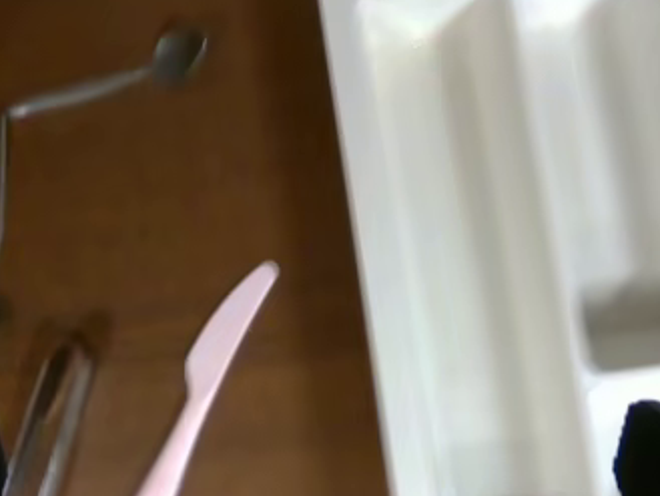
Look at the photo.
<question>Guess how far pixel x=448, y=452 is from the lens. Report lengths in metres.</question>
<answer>0.352 metres or so.</answer>
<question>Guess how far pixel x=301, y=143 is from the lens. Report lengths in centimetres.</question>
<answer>36.9 centimetres from the camera.</answer>
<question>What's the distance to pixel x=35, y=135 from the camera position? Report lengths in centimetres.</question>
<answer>It's 37.9 centimetres away.</answer>
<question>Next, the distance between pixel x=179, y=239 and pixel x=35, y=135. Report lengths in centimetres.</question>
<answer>That's roughly 10.9 centimetres.</answer>
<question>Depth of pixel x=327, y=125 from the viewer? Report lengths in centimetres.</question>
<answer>36.9 centimetres or so.</answer>
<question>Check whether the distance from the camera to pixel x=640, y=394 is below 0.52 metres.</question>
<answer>yes</answer>
